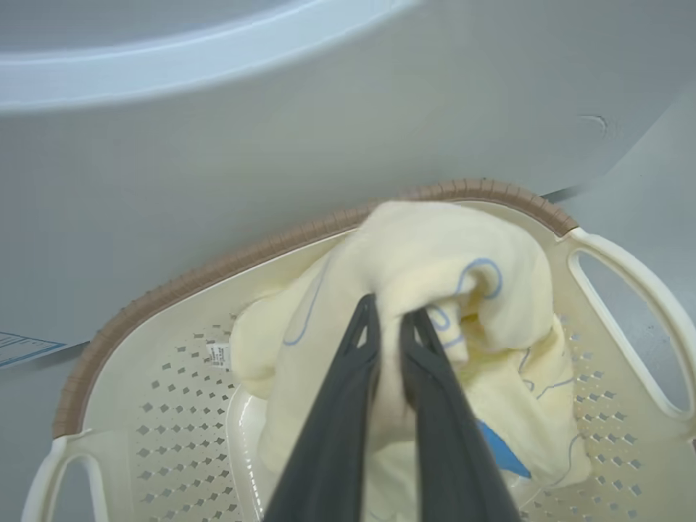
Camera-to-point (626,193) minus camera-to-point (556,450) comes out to 6.0 inches.
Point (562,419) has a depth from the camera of 7.9 inches.
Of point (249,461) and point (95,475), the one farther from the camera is point (249,461).
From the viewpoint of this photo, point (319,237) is 8.4 inches away.
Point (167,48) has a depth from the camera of 5.3 inches.
